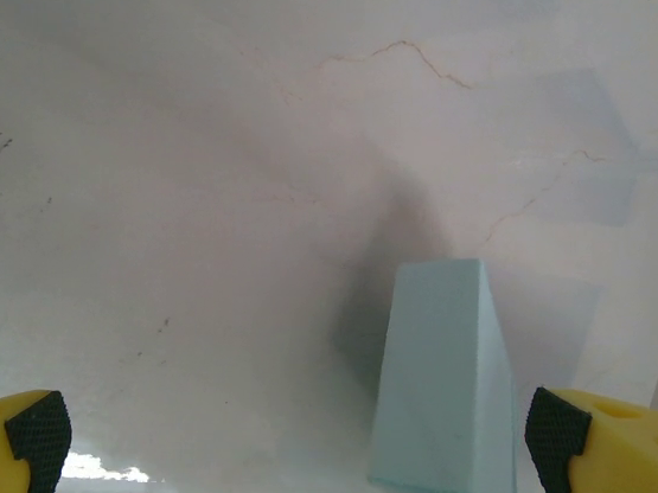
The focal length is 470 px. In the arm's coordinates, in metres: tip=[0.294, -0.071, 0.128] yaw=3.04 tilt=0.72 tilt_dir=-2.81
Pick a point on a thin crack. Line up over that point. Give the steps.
Thin crack: pixel (453, 79)
Going straight down, the gripper lands at: (116, 294)
Gap right in the image ≈ 0.208 m
Gap up in the image ≈ 0.098 m
Image right, in the arm's axes = (cos(yaw), sin(yaw)) = (cos(3.04), sin(3.04)) = (-0.995, 0.101)
Image up, in the arm's axes = (-sin(yaw), cos(yaw)) = (-0.101, -0.995)
Move = gap right · image right + gap up · image up = 0.208 · (-0.995, 0.101) + 0.098 · (-0.101, -0.995) = (-0.217, -0.077) m
Target = tip + move = (0.294, -0.071) + (-0.217, -0.077) = (0.077, -0.148) m
Length of the move = √((-0.217)² + (-0.077)²) = 0.230 m
Lined up before moving (within 0.02 m)? 0.230 ≥ 0.02, so no
